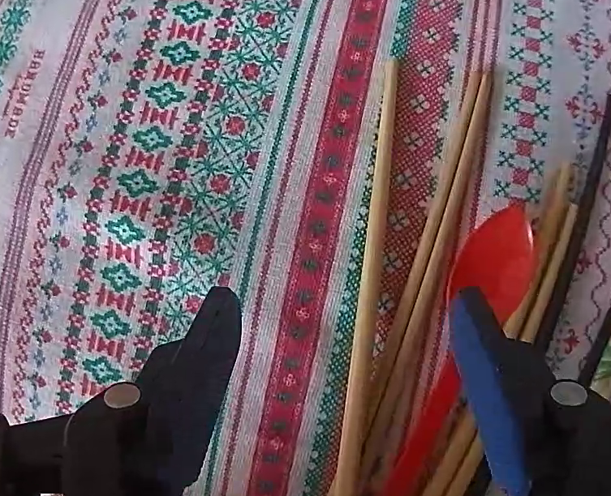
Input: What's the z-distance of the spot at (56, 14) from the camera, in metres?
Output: 0.185m
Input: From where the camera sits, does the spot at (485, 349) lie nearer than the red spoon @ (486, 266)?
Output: yes
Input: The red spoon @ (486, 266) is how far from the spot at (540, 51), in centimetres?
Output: 9.1cm
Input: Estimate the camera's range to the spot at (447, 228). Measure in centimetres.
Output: 17.0cm
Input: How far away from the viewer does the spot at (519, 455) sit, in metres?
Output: 0.067m
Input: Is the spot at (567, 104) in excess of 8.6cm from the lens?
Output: yes
